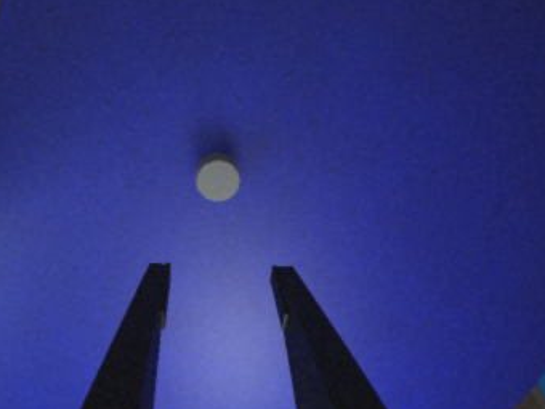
Guess how far the cylinder seen at (x=217, y=177) is from the lens.
=> 293 mm
From where this photo was taken, how far away is the spot at (x=364, y=328)?
=> 407 mm
At what distance from the camera does the spot at (x=454, y=53) appear?
=> 303 mm
Between the spot at (x=481, y=20) and the spot at (x=383, y=334), how much farther out is the latter?
=> 122 mm
Taking depth into account, what's the distance between the spot at (x=93, y=236) and the cylinder seen at (x=217, y=177)?
=> 123 mm
I want to know how far the spot at (x=159, y=34) is from the camera.
=> 264 mm
Length of the straight line joining the spot at (x=383, y=334) and the spot at (x=460, y=36)?
=> 304 mm
How far would I have to move to get from the spot at (x=454, y=53) to the spot at (x=159, y=34) in a straight line?
=> 236 mm
